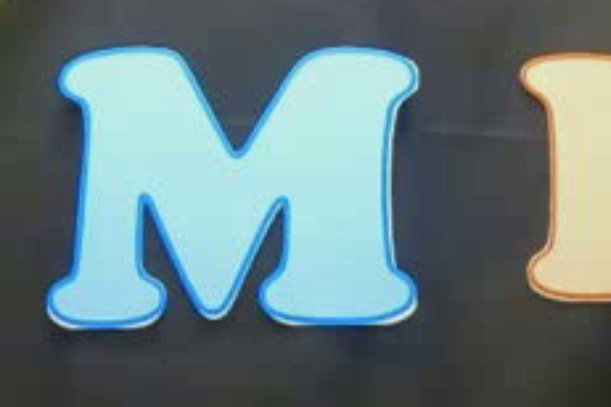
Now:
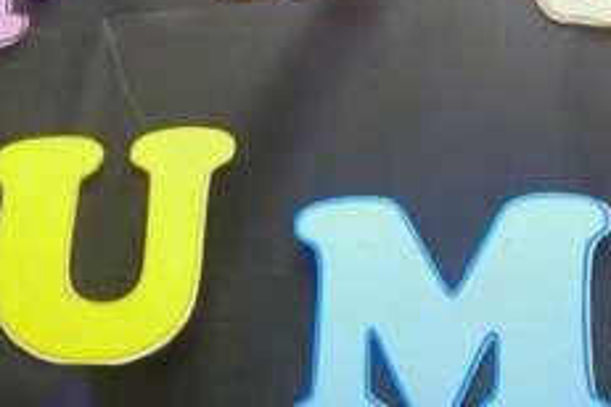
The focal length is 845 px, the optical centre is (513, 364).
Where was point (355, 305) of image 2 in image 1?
[126, 168]
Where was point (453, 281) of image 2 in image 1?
[238, 141]
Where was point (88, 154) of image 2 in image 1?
out of view
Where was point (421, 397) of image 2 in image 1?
[200, 272]
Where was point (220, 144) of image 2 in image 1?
out of view
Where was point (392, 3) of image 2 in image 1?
out of view
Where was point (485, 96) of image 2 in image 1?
out of view
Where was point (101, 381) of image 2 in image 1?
out of view
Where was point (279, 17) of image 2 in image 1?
out of view
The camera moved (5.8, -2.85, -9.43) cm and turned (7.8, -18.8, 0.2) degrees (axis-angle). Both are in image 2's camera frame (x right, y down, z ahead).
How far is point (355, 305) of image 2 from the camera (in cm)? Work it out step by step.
In image 1: (126, 168)
Lens distortion: too large to triangulate
Estimated depth ≈ 91.5 cm
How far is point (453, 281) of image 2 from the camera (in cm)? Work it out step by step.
In image 1: (238, 141)
Lens distortion: too large to triangulate
Estimated depth ≈ 93.5 cm
